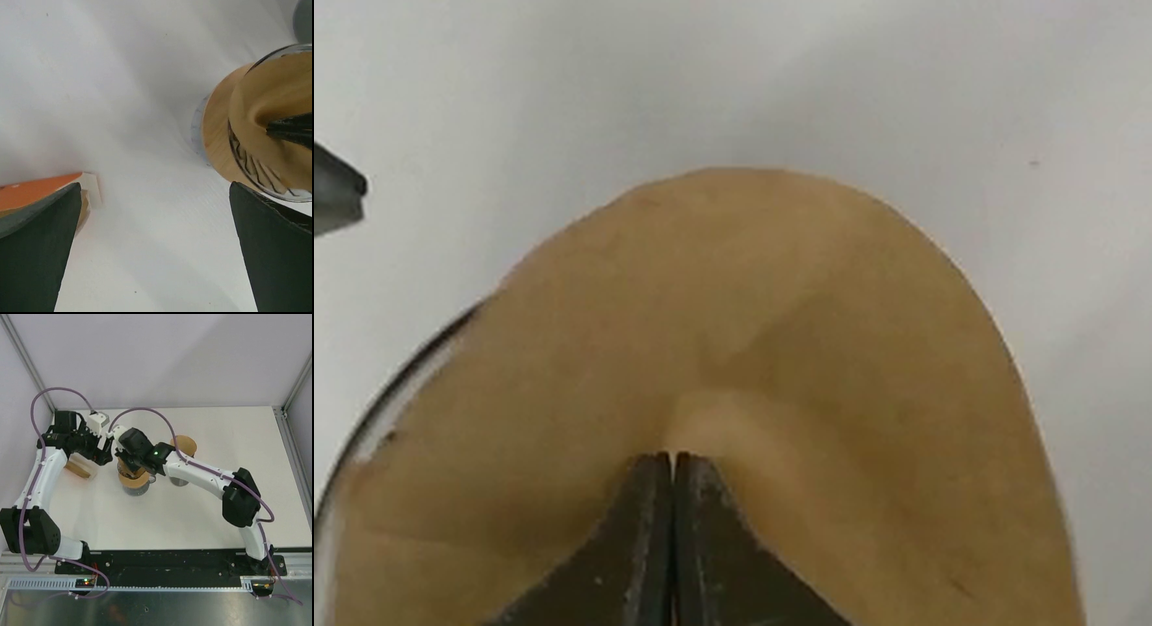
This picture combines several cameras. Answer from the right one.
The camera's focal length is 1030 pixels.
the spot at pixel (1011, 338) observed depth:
31.2 centimetres
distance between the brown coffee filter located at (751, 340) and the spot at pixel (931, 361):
2.4 centimetres
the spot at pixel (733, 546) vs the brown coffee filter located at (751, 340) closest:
the spot at pixel (733, 546)
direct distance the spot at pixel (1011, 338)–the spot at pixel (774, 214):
19.1 centimetres
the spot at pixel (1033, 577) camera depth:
13.3 centimetres
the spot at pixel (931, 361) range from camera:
13.8 centimetres
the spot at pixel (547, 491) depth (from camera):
12.5 centimetres
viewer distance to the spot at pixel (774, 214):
13.9 centimetres
